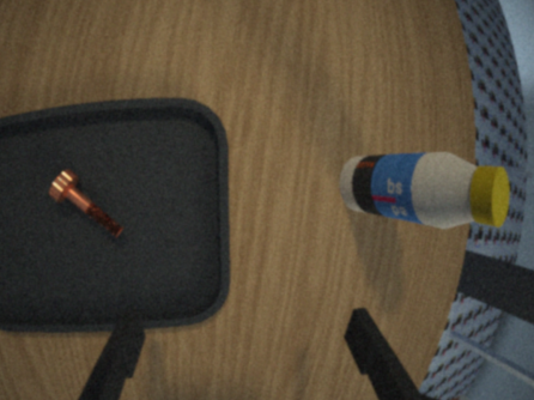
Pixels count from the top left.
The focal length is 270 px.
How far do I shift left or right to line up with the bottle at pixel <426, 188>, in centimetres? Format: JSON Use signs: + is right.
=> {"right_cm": 9.4}
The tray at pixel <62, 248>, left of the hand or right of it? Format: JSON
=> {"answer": "left"}
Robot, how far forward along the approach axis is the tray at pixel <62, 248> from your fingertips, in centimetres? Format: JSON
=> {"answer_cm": 4.5}
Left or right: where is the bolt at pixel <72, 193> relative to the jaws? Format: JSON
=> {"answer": "left"}
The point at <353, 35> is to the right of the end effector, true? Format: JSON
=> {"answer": true}
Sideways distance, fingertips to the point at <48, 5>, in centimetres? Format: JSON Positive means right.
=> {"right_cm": -13.6}
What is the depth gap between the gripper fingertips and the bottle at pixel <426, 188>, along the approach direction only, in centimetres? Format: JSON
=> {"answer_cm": 2.5}
